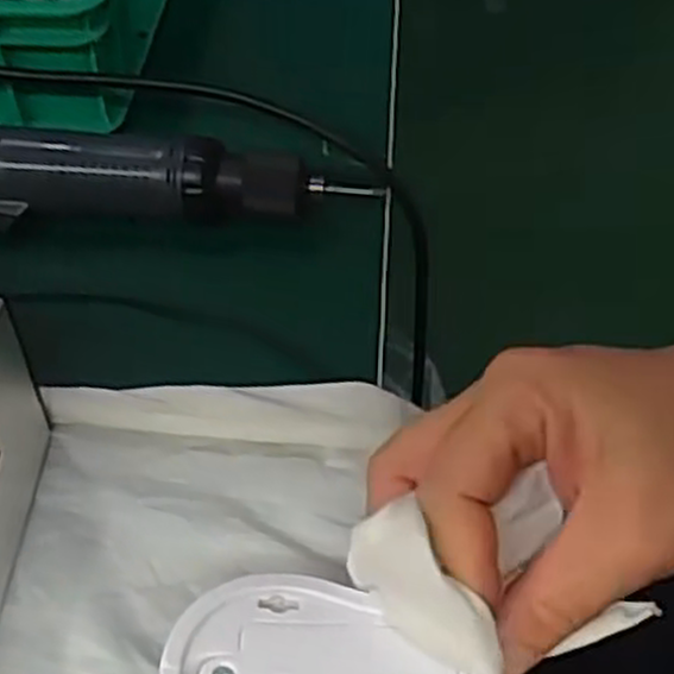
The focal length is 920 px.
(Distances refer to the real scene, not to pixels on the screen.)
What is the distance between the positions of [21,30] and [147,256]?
12.8 centimetres

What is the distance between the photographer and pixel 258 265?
43.4cm

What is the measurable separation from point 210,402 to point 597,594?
6.53 inches

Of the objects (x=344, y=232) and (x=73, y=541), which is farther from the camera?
(x=344, y=232)

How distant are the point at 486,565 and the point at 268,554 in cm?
9.7

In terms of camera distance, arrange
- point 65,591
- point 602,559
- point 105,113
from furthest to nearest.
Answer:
point 105,113 → point 65,591 → point 602,559

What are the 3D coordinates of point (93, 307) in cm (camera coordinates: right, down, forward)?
(-11.1, -1.4, 41.3)

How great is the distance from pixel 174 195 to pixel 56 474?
0.144 metres

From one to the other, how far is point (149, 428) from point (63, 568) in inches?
2.49

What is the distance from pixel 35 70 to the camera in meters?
0.454

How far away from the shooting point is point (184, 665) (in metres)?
0.246

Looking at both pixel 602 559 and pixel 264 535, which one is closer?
pixel 602 559

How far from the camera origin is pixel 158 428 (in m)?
0.356

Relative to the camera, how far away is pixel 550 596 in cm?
25.8

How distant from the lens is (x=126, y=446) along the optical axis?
35.6 centimetres

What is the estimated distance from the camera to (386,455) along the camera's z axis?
285 millimetres

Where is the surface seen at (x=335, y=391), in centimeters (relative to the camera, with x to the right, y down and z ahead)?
(-0.1, 2.2, 36.8)

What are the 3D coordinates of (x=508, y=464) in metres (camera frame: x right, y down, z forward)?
(0.047, 0.035, 0.257)

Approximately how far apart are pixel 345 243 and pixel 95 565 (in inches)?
7.57

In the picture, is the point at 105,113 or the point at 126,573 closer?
the point at 126,573

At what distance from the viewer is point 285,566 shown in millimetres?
319

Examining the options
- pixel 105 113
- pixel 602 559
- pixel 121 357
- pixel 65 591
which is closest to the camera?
pixel 602 559

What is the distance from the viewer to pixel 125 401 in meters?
0.358
